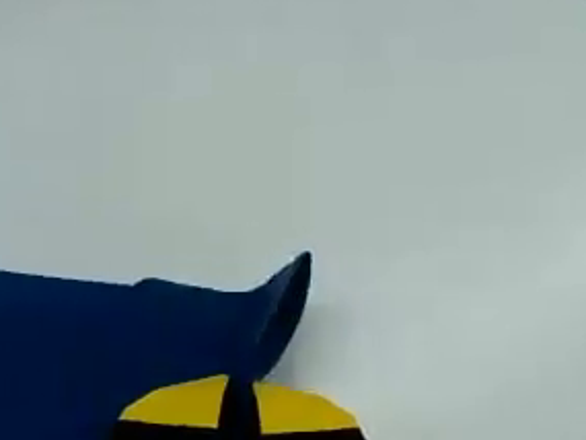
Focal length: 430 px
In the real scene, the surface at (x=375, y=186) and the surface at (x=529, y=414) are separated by 12.8 cm, point to point.
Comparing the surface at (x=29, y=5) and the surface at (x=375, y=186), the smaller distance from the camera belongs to the surface at (x=375, y=186).
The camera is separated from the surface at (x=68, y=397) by 13.9 cm.
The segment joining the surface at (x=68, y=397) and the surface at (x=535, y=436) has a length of 17.6 cm.
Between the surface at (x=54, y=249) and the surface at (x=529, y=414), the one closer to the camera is the surface at (x=529, y=414).
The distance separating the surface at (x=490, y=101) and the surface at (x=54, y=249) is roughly 26.8 cm.
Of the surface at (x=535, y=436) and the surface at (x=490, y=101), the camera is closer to the surface at (x=535, y=436).
